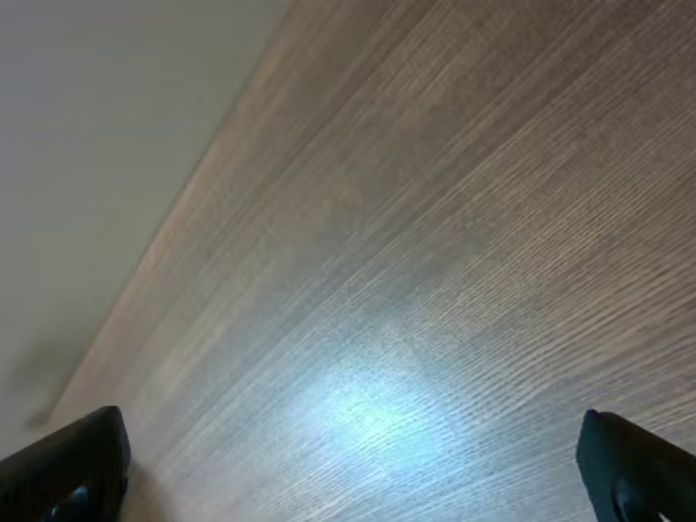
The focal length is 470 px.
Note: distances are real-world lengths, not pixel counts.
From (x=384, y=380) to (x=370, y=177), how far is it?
0.512 ft

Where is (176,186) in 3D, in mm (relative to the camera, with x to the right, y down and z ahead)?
(-196, -85, 545)

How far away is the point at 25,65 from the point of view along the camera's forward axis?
1.181ft

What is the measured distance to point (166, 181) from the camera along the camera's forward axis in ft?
1.74

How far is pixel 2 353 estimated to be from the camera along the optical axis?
642 mm

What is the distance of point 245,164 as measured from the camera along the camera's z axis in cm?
47.4

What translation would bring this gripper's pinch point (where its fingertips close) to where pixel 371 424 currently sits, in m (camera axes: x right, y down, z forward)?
(0.016, 0.091, 0.268)

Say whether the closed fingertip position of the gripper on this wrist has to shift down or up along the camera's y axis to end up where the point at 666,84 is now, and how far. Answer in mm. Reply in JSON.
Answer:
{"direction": "up", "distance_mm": 126}

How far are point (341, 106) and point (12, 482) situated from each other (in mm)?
362

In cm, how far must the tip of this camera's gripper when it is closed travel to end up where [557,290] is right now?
21.4

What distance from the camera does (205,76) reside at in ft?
1.46

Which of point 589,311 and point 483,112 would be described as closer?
point 589,311

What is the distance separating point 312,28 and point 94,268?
39.9cm

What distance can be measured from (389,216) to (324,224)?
0.07 meters

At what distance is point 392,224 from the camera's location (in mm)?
353

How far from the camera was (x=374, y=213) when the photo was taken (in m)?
0.36

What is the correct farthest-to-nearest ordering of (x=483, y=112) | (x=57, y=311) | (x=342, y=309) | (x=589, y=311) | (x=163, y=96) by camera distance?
(x=57, y=311), (x=163, y=96), (x=342, y=309), (x=483, y=112), (x=589, y=311)

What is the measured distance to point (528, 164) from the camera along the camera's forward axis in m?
0.28

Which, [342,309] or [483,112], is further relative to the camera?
[342,309]

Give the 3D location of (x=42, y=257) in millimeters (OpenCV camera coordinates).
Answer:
(-340, -4, 533)

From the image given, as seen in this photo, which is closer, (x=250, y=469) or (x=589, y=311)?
(x=589, y=311)

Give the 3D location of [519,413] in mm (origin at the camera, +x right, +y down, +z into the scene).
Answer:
(106, 94, 285)

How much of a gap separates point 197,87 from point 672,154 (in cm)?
39.3

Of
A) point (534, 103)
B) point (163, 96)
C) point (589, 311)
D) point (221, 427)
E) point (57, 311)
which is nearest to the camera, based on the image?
point (589, 311)

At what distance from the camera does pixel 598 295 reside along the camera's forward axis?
0.26 metres

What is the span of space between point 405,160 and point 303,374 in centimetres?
20.3

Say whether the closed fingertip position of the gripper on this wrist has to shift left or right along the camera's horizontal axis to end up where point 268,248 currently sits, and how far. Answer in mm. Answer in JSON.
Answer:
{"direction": "left", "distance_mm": 77}
